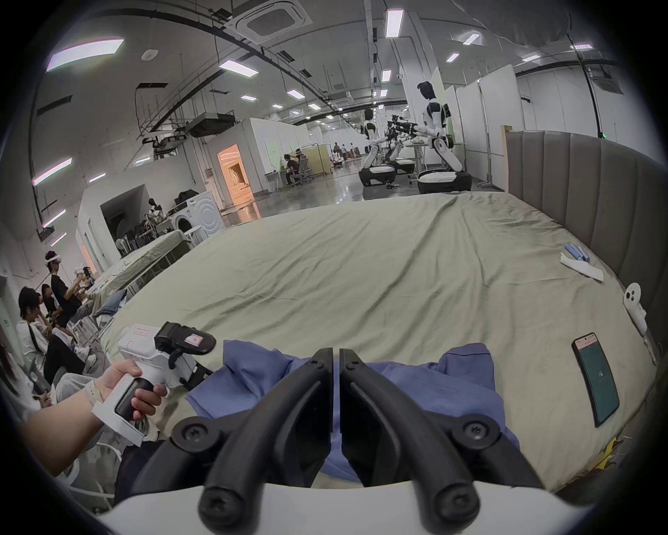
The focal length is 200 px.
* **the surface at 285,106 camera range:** 629 cm
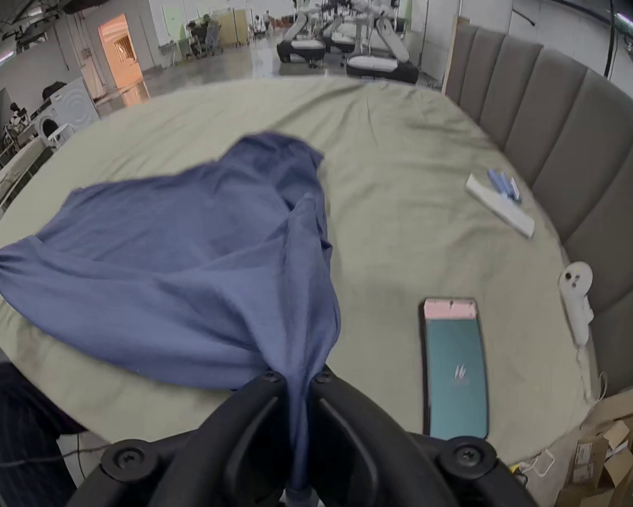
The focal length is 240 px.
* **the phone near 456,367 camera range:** 20 cm
